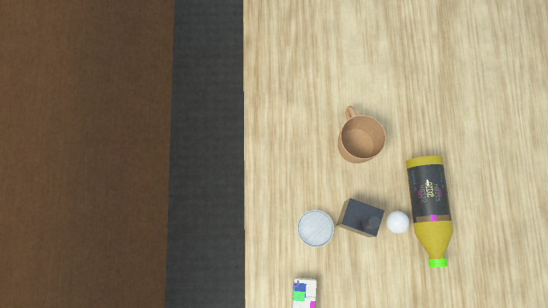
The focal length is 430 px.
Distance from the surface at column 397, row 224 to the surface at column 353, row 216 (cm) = 9
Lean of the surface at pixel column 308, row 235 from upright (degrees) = 90
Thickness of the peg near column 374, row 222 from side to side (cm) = 2
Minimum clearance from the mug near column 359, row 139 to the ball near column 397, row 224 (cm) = 10
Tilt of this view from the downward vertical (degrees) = 12
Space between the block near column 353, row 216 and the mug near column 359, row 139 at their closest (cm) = 7
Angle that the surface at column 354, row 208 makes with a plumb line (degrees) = 90
